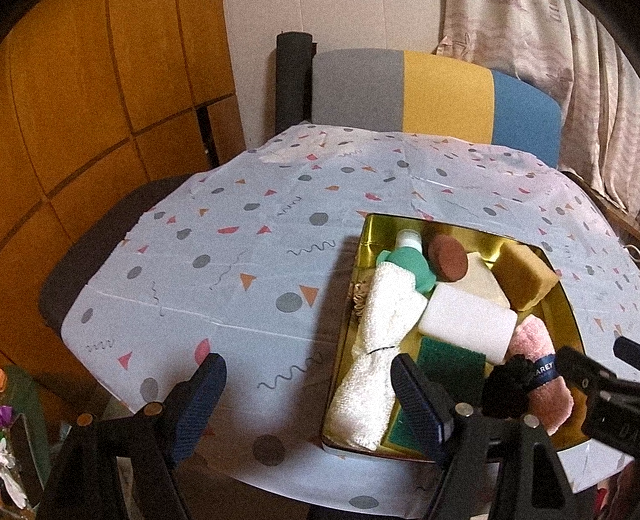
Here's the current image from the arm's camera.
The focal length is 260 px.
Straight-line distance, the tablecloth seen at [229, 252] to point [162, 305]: 127 millimeters.
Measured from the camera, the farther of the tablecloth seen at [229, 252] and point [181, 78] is point [181, 78].
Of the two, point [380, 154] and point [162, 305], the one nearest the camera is point [162, 305].
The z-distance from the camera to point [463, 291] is 242 millimeters.
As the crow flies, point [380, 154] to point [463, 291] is 484 millimeters.
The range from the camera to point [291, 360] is 241 millimeters.
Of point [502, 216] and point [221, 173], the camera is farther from point [221, 173].
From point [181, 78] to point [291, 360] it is 1171 millimeters.
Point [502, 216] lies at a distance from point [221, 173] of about 670 millimeters.
